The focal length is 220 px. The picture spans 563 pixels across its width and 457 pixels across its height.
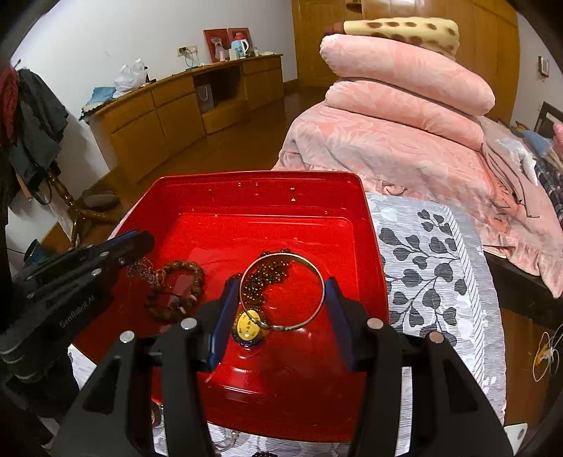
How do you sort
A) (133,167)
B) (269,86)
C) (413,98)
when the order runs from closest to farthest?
1. (413,98)
2. (133,167)
3. (269,86)

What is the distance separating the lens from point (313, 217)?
0.265m

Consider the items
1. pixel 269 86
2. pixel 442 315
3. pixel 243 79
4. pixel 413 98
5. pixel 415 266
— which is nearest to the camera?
pixel 442 315

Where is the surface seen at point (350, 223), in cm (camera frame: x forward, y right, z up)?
(25.4, 8.2, 0.9)

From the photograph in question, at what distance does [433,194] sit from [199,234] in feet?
1.971

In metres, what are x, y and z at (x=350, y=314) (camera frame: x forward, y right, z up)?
(0.085, 0.029, -0.036)

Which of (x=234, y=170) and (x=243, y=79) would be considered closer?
(x=234, y=170)

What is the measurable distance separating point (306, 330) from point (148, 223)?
21.7 cm

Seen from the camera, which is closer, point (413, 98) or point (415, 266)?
point (415, 266)

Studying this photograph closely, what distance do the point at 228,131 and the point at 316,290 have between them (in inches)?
74.29

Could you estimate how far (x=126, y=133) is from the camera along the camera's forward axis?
1.028 m

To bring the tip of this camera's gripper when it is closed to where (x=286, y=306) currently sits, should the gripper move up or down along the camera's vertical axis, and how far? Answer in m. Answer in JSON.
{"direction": "down", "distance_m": 0.033}

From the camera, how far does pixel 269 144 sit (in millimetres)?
1512

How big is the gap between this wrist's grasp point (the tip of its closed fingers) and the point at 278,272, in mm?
78

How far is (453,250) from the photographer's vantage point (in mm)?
210

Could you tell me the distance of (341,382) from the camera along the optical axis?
13.9cm

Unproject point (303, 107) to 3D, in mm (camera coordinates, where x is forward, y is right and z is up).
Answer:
(2145, 230, 1388)

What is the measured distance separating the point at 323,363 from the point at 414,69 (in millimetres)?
783

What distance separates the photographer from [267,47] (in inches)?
88.53

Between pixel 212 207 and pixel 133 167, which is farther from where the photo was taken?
pixel 133 167

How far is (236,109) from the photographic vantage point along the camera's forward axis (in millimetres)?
1752

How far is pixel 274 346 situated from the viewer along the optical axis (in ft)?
0.548

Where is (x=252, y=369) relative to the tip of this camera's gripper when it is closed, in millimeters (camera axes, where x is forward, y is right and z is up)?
(24, -26, -80)

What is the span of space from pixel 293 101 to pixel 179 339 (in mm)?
2818

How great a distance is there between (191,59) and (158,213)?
2214 millimetres

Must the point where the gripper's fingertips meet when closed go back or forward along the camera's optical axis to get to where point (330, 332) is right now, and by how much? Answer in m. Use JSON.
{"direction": "forward", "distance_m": 0.042}

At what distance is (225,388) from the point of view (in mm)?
142
